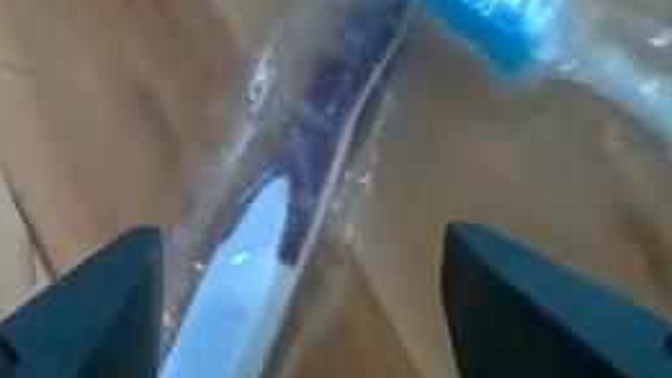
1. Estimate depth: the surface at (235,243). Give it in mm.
roughly 125 millimeters
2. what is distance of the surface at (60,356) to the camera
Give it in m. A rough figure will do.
roughly 0.07 meters
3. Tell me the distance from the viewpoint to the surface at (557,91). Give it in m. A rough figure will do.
roughly 0.13 meters
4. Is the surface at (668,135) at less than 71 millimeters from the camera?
no
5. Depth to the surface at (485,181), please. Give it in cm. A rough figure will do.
roughly 13 centimeters
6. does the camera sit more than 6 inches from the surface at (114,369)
no
